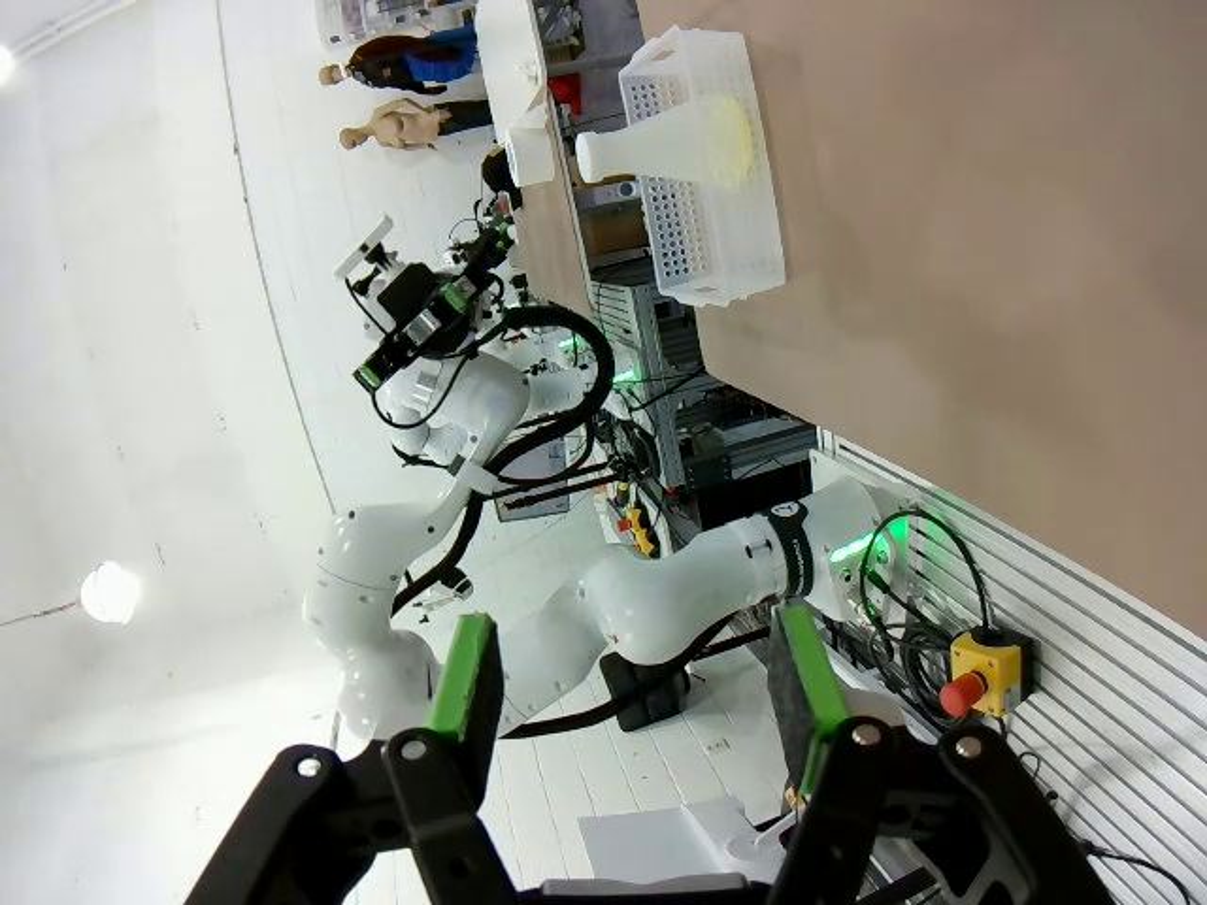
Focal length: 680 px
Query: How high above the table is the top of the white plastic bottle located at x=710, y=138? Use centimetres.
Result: 16.7 centimeters
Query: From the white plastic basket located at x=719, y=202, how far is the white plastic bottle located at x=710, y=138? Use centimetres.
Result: 6.4 centimeters
